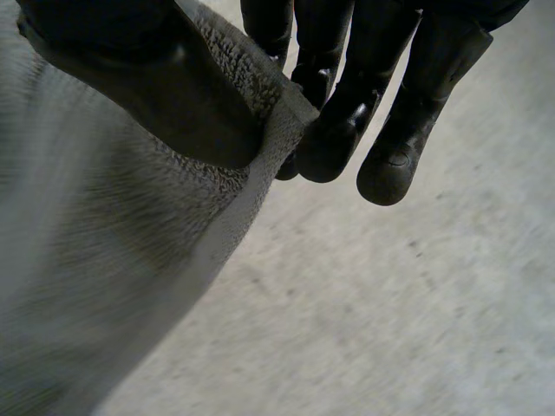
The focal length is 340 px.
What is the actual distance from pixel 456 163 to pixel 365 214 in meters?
0.25

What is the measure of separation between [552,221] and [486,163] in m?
0.18

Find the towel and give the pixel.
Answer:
(96,261)

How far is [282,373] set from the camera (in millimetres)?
550

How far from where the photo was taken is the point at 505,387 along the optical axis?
59.5 centimetres

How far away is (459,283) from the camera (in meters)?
0.64

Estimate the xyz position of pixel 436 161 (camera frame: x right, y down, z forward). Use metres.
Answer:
(0.343, -0.092, 0.721)

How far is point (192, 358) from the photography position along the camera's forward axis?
1.766 feet

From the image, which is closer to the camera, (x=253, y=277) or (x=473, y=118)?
(x=253, y=277)

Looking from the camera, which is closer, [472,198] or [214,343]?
[214,343]

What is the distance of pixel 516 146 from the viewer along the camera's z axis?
761mm

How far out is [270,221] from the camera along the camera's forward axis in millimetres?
630

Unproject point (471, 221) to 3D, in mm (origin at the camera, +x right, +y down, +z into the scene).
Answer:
(398, 33, 687)

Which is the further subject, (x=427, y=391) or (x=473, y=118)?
(x=473, y=118)

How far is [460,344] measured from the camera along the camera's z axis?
0.61 meters

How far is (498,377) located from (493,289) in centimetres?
15.3

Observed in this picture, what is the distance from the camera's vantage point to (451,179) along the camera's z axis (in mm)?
712

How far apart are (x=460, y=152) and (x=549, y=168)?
211mm

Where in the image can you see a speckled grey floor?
[390,303]
